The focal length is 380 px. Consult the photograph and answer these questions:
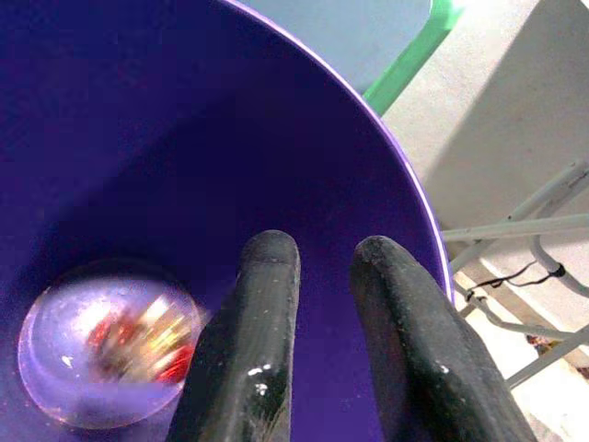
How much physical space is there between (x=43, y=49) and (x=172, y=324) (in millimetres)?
298

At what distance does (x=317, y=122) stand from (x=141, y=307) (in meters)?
0.29

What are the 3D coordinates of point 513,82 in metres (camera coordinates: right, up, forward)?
(0.514, 0.328, 0.886)

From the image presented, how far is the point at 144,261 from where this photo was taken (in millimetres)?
411

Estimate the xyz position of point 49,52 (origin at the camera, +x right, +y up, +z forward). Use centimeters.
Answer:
(-13.0, 8.7, 19.4)

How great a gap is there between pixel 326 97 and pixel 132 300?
307 mm

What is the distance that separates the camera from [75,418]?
351mm

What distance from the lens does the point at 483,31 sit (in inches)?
32.52

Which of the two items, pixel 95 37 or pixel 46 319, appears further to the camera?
pixel 46 319

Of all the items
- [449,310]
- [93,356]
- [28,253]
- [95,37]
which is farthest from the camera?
[93,356]

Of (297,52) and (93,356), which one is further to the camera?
(93,356)

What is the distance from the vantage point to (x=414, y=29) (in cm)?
35.0

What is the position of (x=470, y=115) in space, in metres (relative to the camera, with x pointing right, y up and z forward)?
(0.450, 0.272, 0.968)

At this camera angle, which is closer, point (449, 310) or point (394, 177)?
point (449, 310)

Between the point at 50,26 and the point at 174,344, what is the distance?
0.32 metres

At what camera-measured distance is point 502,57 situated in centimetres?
85.4

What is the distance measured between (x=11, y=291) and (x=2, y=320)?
2.7cm

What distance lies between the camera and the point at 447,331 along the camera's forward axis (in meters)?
0.06

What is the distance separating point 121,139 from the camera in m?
0.27

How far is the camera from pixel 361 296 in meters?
0.09

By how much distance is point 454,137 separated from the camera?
102.6 cm

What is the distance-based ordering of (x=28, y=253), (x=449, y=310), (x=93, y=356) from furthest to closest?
1. (x=93, y=356)
2. (x=28, y=253)
3. (x=449, y=310)

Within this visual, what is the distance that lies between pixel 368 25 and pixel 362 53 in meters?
0.03
